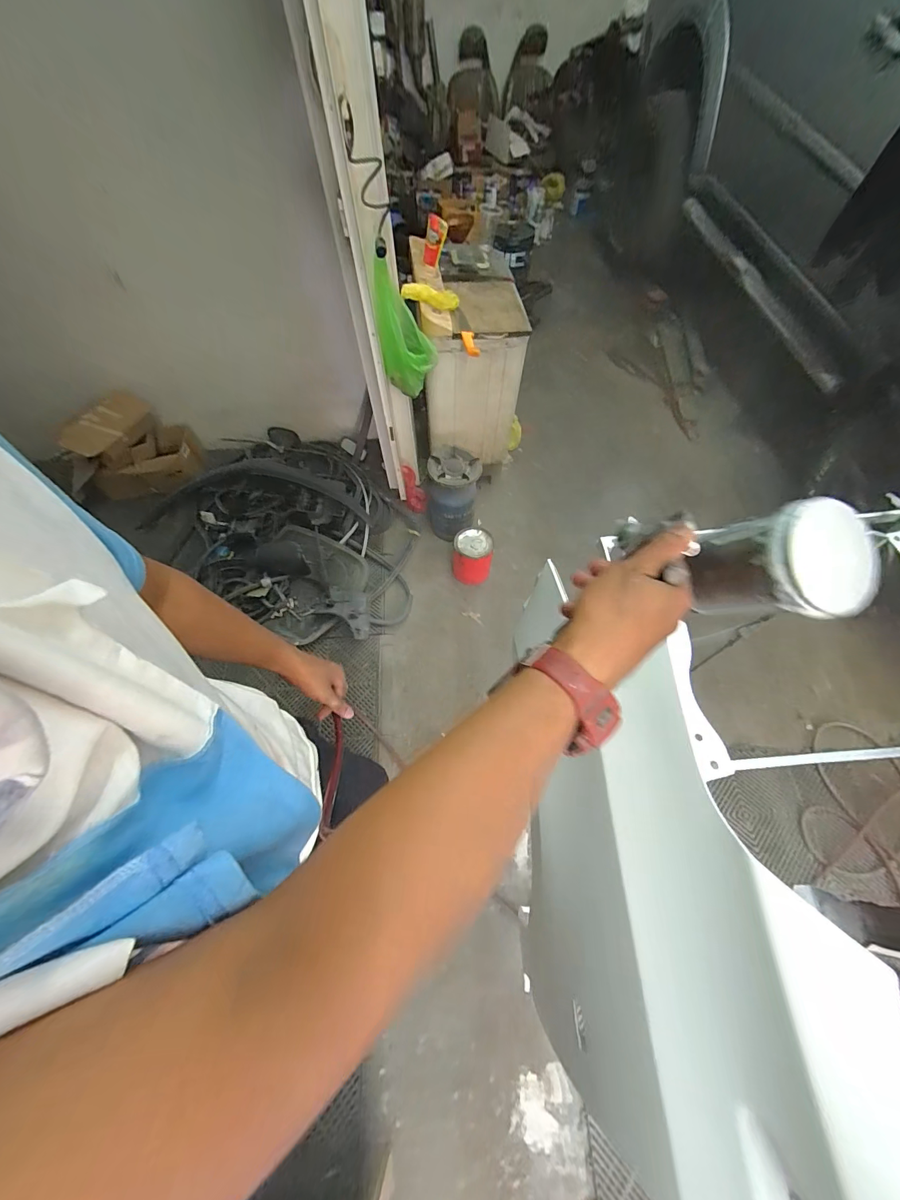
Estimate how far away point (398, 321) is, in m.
1.250
